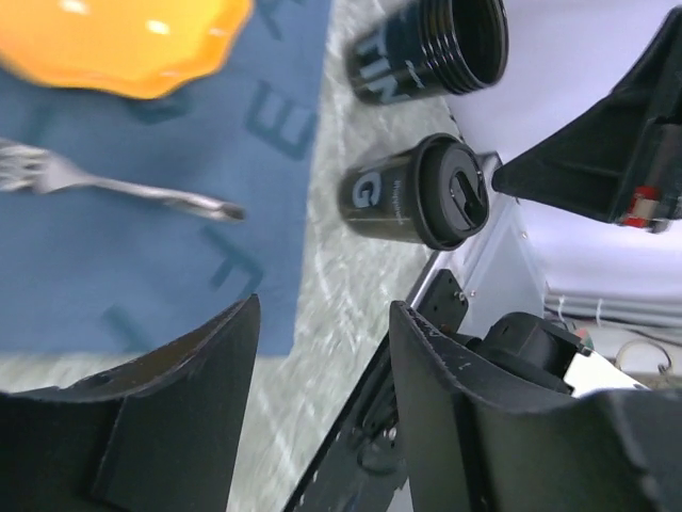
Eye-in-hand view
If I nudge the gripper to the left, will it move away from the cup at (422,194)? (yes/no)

Yes.

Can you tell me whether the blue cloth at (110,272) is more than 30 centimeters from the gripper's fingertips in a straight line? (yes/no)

No.

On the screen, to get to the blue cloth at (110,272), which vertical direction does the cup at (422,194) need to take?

Down.

